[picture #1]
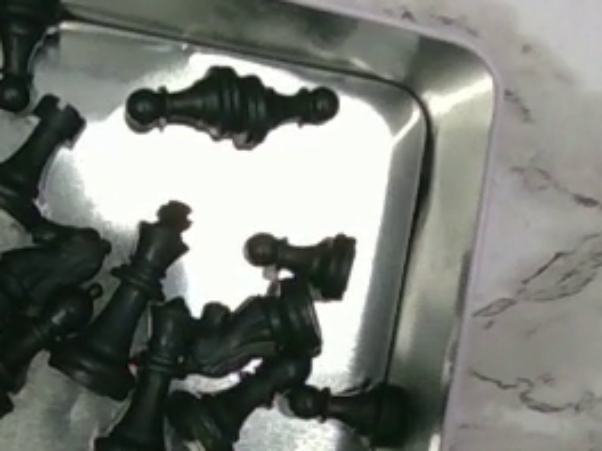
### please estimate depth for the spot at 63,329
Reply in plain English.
0.213 m or so.

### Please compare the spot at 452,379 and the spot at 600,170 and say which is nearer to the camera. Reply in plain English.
I'd say the spot at 452,379.

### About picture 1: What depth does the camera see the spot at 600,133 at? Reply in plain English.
About 0.248 m from the camera.

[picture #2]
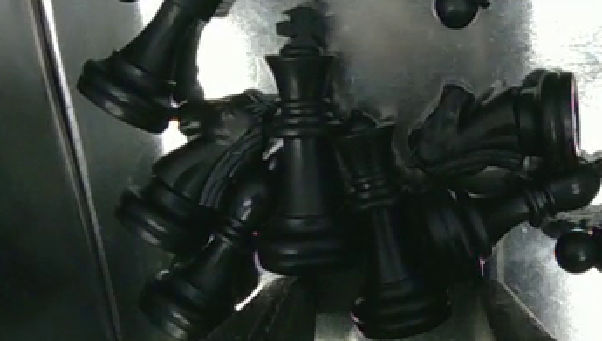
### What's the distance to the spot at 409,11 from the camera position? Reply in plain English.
I'd say 0.137 m.

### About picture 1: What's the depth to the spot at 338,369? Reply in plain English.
Roughly 0.231 m.

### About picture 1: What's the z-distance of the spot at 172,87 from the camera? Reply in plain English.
The camera is 0.226 m from the spot at 172,87.

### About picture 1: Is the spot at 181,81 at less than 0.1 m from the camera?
Nope

